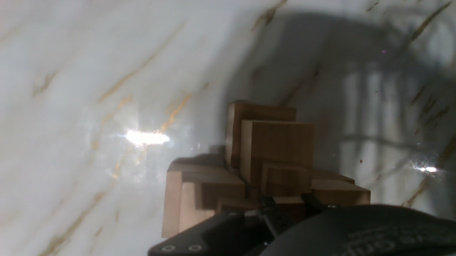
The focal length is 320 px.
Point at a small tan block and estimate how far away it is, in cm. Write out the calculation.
Pixel: (286, 177)
Opposite edges: (261, 179), (311, 179)
Span in pixels = 311 - 261 = 50 px
Actual span ≈ 3.6 cm
Depth = focal length × actual span / span in pixels = 320 × 3.6 / 50 = 23.0 cm
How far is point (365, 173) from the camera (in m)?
0.372
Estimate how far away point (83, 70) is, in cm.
32.6
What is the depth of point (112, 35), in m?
0.328
